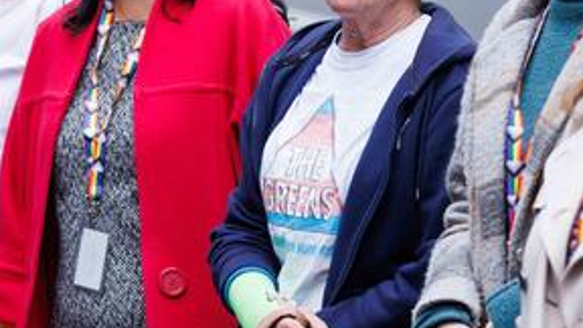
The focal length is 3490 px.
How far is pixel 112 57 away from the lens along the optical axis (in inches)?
320

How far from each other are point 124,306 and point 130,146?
0.36 m

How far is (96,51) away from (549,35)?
5.39 ft

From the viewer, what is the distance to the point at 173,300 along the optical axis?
25.9 ft

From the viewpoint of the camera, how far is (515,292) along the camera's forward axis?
6.41 m

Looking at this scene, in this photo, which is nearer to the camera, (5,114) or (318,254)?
(318,254)

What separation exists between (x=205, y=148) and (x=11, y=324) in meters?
0.73

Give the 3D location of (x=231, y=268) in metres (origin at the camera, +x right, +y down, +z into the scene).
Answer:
(-0.12, 0.22, 7.30)

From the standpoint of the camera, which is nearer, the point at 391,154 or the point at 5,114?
the point at 391,154

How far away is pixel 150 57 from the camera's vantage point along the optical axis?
8007mm

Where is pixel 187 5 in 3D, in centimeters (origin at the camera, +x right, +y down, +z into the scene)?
(-24, -37, 807)

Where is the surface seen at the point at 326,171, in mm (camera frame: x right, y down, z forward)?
(73, 15, 7226)

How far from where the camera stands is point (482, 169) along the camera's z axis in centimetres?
660

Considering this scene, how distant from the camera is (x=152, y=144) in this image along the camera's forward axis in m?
7.88

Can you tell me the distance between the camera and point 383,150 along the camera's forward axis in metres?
7.08

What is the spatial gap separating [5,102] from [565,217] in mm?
3222

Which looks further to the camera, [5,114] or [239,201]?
[5,114]

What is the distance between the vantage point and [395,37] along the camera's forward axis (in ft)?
24.1

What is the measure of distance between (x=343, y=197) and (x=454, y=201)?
0.40 meters

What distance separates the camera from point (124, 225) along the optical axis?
794cm

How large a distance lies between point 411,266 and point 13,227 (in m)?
1.52
